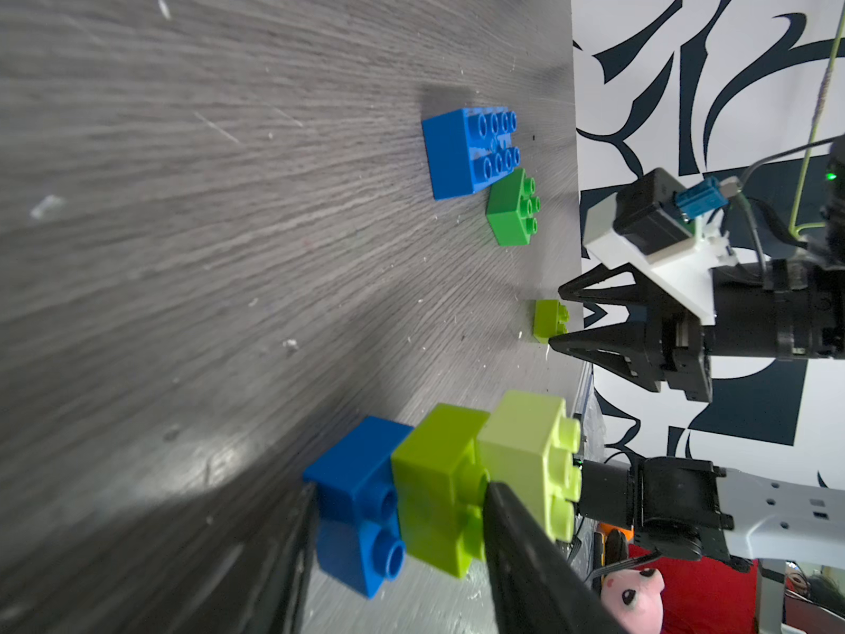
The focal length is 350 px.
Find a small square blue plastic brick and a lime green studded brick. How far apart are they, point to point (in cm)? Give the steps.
Small square blue plastic brick: pixel (362, 549), depth ≈ 7.7 cm
Lime green studded brick: pixel (439, 476), depth ≈ 8.0 cm
Difference in the image plane ≈ 2.2 cm
Depth difference = 8.0 - 7.7 = 0.3 cm
Distance = √(difference in the image plane² + depth difference²) = √(2.2² + 0.3²) = 2.2 cm
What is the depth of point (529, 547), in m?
0.069
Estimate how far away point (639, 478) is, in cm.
38.8
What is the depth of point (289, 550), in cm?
7.3
